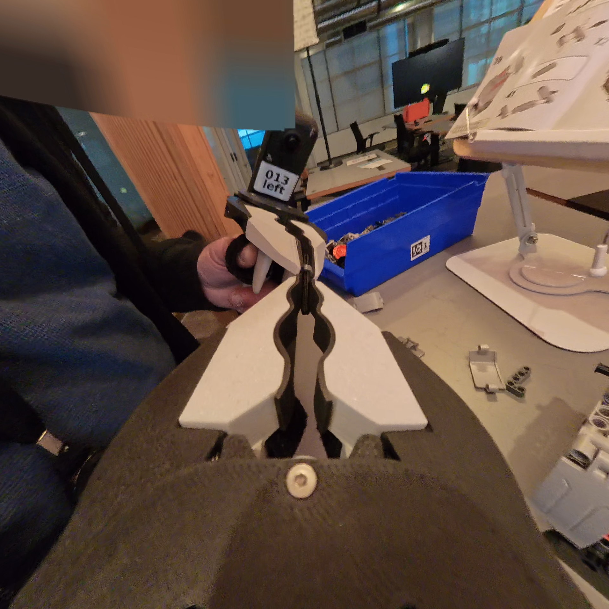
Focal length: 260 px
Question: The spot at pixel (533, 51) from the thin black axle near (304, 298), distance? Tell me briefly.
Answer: roughly 40.5 centimetres

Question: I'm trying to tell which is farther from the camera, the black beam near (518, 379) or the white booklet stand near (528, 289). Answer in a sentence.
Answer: I think the white booklet stand.

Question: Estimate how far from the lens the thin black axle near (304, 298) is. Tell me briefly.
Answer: Depth: 12.8 centimetres.

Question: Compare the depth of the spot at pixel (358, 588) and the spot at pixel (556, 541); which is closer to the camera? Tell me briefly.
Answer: Looks like the spot at pixel (358, 588).

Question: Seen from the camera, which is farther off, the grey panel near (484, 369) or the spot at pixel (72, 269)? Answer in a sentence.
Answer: The farther one is the grey panel near (484, 369).

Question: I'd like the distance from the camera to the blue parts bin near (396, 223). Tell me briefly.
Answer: Estimated at 37.0 centimetres.

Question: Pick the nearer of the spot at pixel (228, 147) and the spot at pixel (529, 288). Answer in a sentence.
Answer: I'd say the spot at pixel (529, 288).

